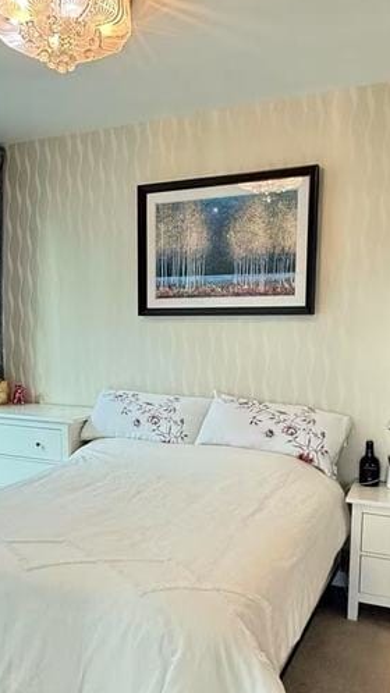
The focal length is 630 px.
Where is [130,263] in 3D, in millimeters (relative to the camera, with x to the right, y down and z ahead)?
(-398, -482, 3807)

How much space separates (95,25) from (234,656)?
76.0 inches

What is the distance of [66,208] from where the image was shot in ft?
13.0

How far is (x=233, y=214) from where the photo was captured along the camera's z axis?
349cm

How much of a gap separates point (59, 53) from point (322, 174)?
1616mm

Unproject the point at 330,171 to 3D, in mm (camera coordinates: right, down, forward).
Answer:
(669, -861, 3309)

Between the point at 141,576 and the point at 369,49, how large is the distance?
2.34 meters

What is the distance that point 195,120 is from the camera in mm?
3606

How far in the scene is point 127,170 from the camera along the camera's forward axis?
3.79 m

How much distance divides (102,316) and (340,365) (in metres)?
1.47

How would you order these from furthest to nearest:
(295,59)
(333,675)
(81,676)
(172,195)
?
(172,195) > (295,59) > (333,675) > (81,676)

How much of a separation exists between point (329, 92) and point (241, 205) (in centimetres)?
67

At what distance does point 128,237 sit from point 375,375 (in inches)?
64.0

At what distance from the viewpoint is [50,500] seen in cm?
243

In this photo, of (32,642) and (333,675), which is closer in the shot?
(32,642)

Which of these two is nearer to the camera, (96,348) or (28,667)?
(28,667)

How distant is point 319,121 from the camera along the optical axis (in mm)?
3331

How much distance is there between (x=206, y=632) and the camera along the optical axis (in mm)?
1506

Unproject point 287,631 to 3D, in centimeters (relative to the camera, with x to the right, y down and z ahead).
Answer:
(27, 85, 183)

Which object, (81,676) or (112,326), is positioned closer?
(81,676)

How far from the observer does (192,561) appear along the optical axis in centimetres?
183

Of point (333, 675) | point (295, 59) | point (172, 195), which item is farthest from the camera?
point (172, 195)

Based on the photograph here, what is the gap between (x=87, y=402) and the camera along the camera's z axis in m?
3.98
